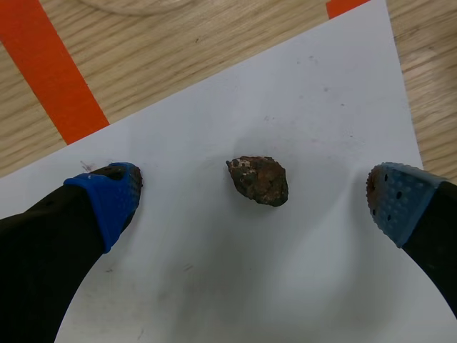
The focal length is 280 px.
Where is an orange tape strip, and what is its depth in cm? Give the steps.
Pixel: (51, 71)
Opposite edges: (25, 79), (69, 53)
Span in the image = √((69 - 25)² + (79 - 53)²) = 51 px
Physical span ≈ 2.0 cm
Distance = focal length · physical span / span in the image = 280 · 2.0 / 51 = 11.0 cm
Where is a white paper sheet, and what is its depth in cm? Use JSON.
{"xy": [214, 286], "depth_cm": 14.0}
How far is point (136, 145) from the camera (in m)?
0.117
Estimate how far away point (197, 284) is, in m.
0.139
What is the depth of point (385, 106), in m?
0.121
